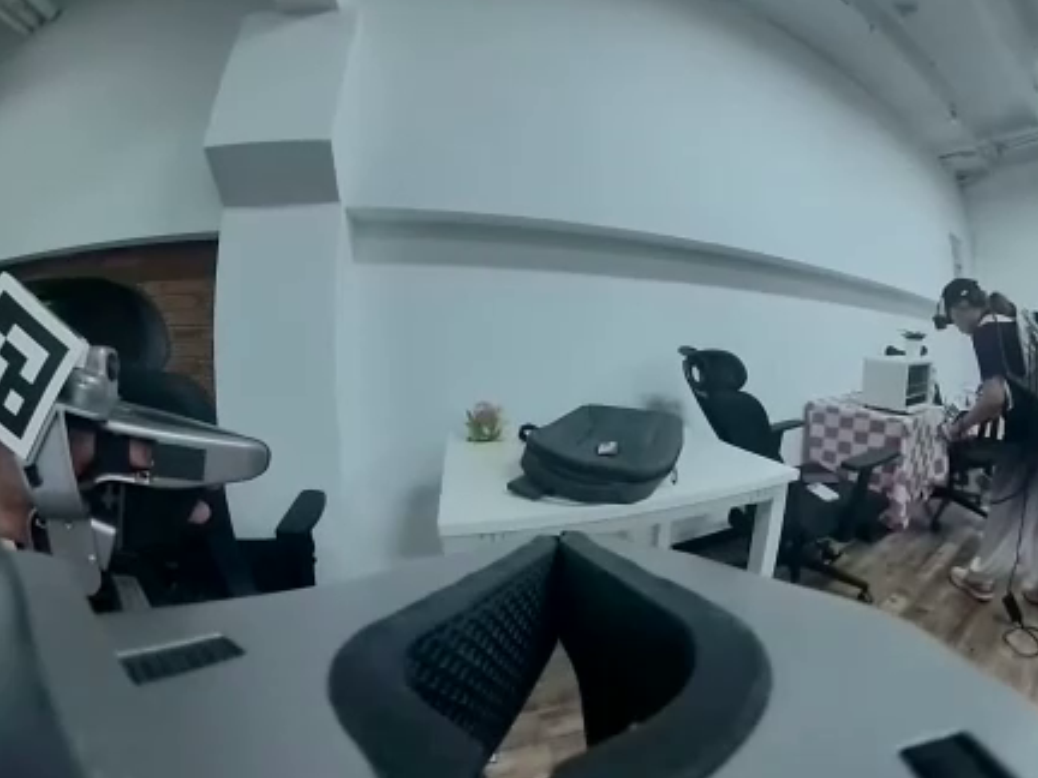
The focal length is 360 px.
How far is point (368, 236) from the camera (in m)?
1.14
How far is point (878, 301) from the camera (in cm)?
211.9
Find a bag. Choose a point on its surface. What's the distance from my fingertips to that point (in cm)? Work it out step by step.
Where the fingertips would meet: at (544, 524), depth ≈ 10.7 cm
Bag: at (604, 443), depth ≈ 85.0 cm
Ahead = object depth - fingertip depth = 85.0 - 10.7 = 74.3 cm
Right of the fingertips ≈ 9.7 cm
Down from the fingertips ≈ 16.0 cm
Straight-line distance = √(ahead² + right² + down²) = √(74.3² + 9.7² + 16.0²) = 76.6 cm
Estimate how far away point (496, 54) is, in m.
1.11
